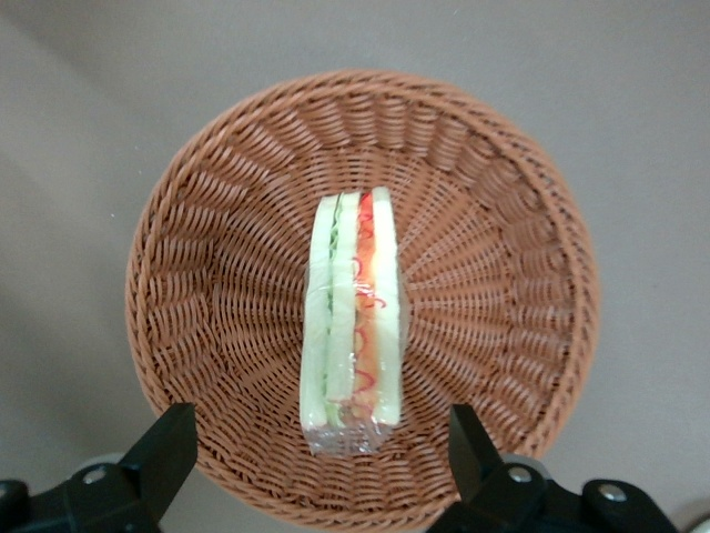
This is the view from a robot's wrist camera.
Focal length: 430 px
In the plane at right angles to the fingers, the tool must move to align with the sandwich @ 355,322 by 0.4 in right and 0.7 in up.
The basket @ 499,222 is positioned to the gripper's right.
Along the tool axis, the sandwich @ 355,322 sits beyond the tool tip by 2.2 in.
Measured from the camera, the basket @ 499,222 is 11.6 in away.
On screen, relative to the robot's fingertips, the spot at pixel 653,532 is lower.
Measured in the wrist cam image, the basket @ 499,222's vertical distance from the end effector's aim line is 2.5 in up.
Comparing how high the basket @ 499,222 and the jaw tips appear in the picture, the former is higher.
